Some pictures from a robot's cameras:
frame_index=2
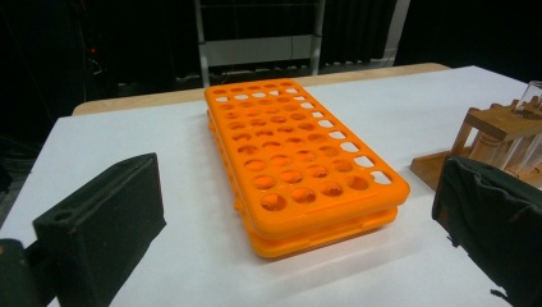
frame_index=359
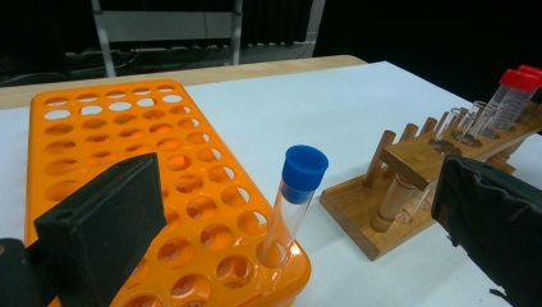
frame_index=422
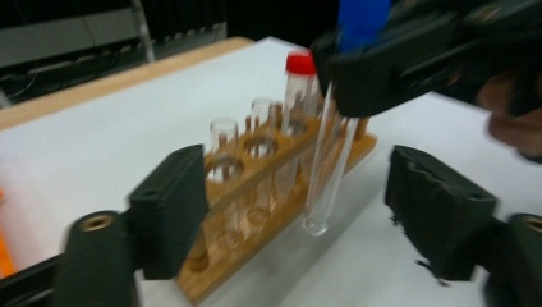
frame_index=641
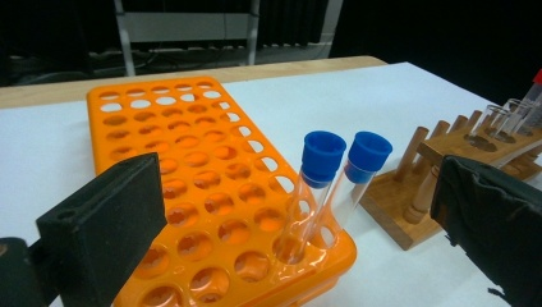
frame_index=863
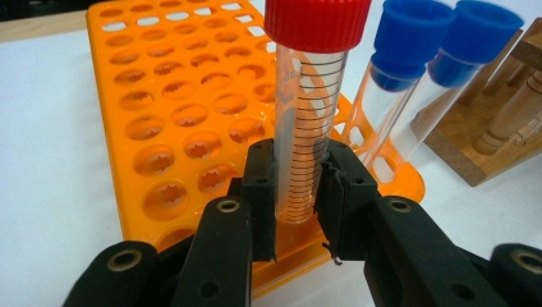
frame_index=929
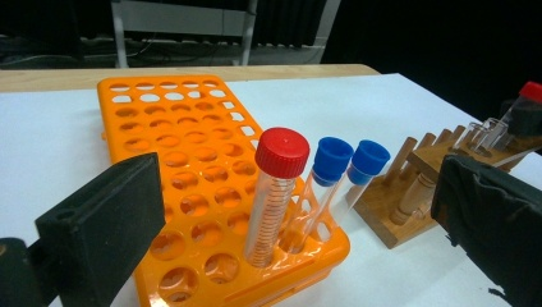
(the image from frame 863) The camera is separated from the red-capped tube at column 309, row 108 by 2.4 inches.
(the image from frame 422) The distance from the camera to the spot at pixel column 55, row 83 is 64.1 inches.
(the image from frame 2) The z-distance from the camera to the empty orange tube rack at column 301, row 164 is 9.1 inches.
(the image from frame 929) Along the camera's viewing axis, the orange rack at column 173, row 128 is 9.1 inches out.
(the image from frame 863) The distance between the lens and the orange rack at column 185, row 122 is 5.7 inches.
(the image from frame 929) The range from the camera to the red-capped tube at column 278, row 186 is 4.5 inches.
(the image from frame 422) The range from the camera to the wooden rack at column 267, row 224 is 8.5 inches.
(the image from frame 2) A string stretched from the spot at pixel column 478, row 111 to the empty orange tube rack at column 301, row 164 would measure 6.2 inches.
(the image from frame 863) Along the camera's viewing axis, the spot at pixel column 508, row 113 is 6.3 inches out.
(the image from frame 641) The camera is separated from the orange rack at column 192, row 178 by 7.3 inches.
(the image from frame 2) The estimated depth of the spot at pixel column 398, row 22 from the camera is 100.1 inches.
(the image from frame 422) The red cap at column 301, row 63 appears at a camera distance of 6.6 inches.
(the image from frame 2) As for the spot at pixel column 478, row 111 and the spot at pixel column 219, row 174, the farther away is the spot at pixel column 219, row 174.
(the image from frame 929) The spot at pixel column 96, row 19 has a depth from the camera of 70.2 inches.
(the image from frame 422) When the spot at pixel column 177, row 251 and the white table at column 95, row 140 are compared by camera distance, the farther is the white table at column 95, row 140.
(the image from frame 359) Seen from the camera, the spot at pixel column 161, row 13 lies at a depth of 58.7 inches.
